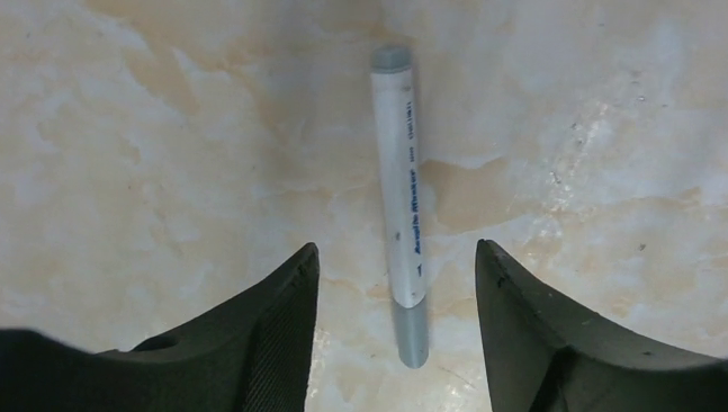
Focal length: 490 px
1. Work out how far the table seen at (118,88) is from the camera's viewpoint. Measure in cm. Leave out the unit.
16.8
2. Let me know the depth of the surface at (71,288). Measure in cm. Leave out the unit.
20.5
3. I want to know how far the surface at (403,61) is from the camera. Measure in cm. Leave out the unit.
15.6
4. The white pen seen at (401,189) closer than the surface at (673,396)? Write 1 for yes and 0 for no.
0
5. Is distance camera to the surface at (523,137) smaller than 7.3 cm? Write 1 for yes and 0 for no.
0
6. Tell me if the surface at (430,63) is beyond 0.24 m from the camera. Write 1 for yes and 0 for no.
0
